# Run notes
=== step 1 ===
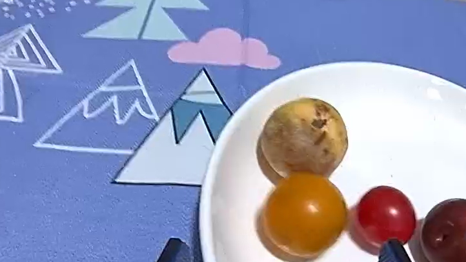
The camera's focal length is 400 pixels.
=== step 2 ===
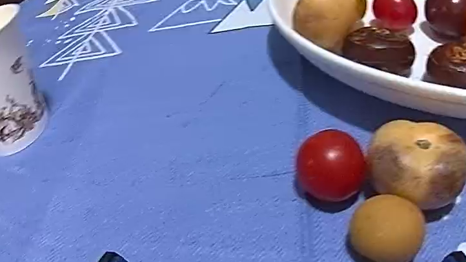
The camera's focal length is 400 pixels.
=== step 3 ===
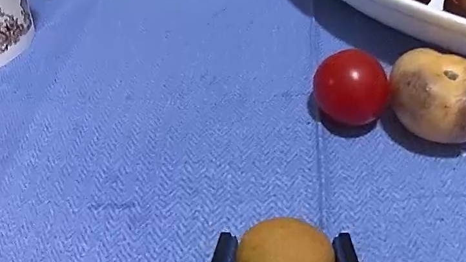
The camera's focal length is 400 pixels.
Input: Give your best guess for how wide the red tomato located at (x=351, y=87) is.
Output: Side to side, the width of the red tomato located at (x=351, y=87) is about 1.2 inches.
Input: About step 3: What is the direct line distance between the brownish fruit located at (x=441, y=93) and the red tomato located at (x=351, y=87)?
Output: The distance from the brownish fruit located at (x=441, y=93) to the red tomato located at (x=351, y=87) is 1.4 inches.
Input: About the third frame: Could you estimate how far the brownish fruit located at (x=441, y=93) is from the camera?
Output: In camera coordinates, the brownish fruit located at (x=441, y=93) has a depth of 5.5 inches.
